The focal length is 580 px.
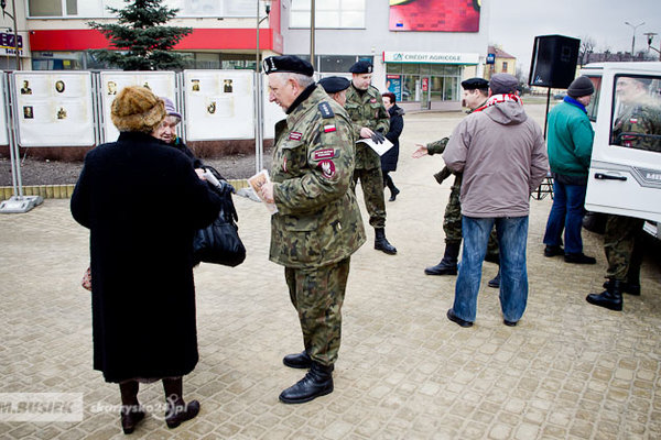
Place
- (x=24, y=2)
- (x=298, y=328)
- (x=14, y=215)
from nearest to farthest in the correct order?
(x=298, y=328), (x=14, y=215), (x=24, y=2)

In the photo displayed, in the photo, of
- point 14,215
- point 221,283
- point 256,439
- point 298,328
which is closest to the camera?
point 256,439

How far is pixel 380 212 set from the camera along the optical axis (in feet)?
21.4

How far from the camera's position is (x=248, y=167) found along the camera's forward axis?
39.5ft

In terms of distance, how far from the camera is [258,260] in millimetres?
6348

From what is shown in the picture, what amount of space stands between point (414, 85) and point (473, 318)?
36353 millimetres

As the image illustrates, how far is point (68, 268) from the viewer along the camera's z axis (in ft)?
19.6

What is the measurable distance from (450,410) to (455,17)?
120ft

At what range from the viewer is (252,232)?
7.55 m

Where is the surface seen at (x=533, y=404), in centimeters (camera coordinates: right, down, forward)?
(122, 110, 345)

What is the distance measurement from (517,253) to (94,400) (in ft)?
10.4

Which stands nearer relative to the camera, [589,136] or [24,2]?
[589,136]

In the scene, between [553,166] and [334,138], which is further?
[553,166]

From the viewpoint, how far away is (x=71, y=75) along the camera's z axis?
8844mm

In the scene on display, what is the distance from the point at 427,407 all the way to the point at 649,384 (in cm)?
151

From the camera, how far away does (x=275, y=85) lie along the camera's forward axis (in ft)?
10.5

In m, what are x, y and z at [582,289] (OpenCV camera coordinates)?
(2.40, 0.67, 5.50)

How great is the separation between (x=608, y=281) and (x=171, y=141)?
396 centimetres

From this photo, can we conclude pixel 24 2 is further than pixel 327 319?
Yes

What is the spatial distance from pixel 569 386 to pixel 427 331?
3.73ft

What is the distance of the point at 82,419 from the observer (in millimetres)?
3271

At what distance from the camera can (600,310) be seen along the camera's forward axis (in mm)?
4980

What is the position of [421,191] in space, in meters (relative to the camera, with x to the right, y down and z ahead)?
(1.66, -0.51, 10.55)
